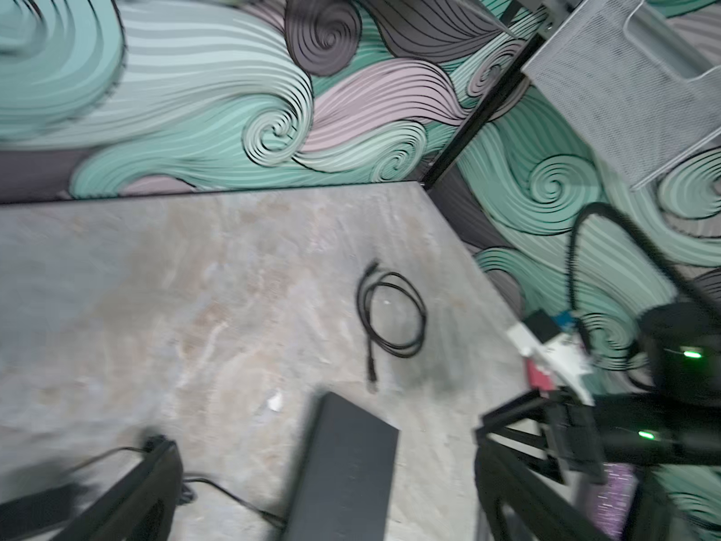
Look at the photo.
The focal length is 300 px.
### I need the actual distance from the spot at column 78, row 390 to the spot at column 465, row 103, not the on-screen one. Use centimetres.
79.2 cm

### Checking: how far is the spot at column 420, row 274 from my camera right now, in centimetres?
61.7 cm

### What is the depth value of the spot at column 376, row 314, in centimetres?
49.9 cm

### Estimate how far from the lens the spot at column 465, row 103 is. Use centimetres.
69.6 cm

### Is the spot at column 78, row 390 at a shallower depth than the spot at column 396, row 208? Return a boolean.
true

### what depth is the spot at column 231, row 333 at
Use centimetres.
35.7 cm

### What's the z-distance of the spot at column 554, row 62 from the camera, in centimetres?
56.3 cm

